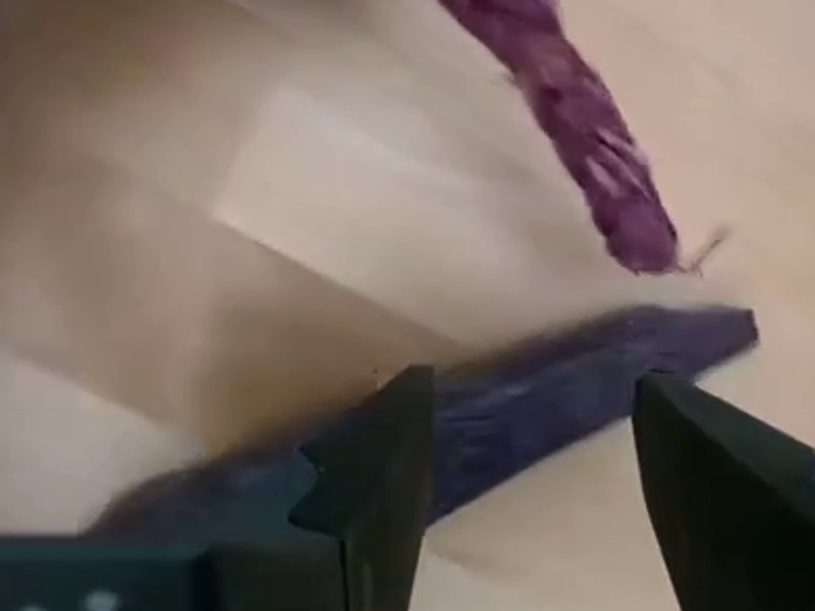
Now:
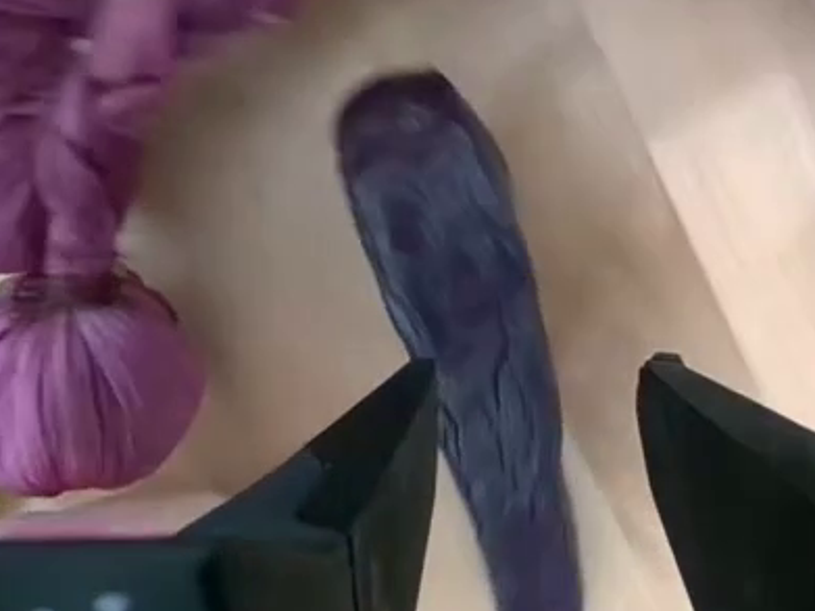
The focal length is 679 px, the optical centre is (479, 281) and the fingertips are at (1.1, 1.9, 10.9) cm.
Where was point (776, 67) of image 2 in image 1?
[267, 86]
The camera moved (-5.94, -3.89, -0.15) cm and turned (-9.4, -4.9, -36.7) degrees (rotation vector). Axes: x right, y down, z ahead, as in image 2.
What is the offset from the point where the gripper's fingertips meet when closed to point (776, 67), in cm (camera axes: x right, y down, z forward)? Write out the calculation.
Match in image 1: (267, 86)
Lens distortion: small
Without the rotation = (267, 86) rotated by (9.4, 4.9, 36.7) degrees = (515, -109)
Disparity in x = 515 − 776 = -261 px
Pixels from centre = 515 − 479 = 36 px
Depth = (focal length × move right − pixels from centre × move ahead) ÷ disparity = (679 × (-5.94) − 36 × (-0.15)) ÷ (-261) = (-4033.26 − (-5.4)) ÷ (-261) = -4027.86 ÷ (-261) = 15.4 cm
Right of the camera = (x − centre x) × depth ÷ focal length = (776 − 479) × 15.4 ÷ 679 = 6.7 cm
Down from the camera = (y − centre y) × depth ÷ focal length = (67 − 281) × 15.4 ÷ 679 = -4.9 cm
Offset = (right, down, depth) − fingertips = (6.7, -4.9, 15.4) − (1.1, 1.9, 10.9) = (5.6, -6.8, 4.5) cm
Between the fingers? no
